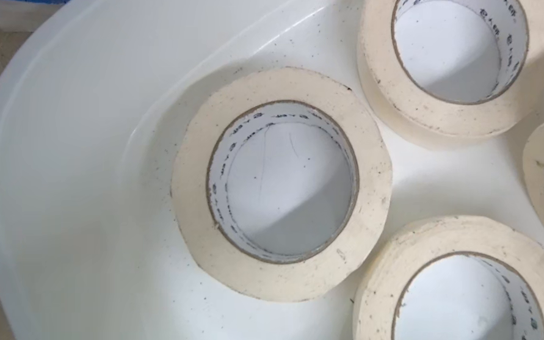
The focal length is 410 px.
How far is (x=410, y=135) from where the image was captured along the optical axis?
233 mm

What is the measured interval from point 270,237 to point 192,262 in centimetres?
4.5

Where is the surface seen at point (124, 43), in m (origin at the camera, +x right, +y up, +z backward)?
(-0.065, 0.055, -0.208)

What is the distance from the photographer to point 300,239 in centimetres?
24.4

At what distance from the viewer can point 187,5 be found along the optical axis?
0.212m

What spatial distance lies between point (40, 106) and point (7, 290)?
0.230 ft

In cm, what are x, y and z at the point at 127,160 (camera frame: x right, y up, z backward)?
(-7.6, 0.5, -25.0)

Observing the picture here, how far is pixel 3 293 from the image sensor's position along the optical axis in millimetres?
175

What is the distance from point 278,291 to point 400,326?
0.077m

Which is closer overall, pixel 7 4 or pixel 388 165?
pixel 388 165

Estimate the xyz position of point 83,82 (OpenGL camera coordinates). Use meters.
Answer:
(-0.081, 0.037, -0.207)

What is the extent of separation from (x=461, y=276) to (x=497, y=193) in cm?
5.3

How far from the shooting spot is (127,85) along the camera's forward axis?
227 millimetres

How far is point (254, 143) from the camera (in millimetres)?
255

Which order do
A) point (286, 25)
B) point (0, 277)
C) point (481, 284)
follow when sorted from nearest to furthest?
point (0, 277), point (481, 284), point (286, 25)

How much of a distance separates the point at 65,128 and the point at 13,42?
0.120 metres

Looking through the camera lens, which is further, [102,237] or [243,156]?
[243,156]

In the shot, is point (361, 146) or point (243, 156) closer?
point (361, 146)

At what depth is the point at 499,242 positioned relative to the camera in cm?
19.4

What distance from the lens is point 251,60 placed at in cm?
25.8

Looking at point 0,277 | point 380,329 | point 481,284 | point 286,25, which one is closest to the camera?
point 0,277

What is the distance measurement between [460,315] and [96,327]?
0.606 feet

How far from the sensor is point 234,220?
24.7cm
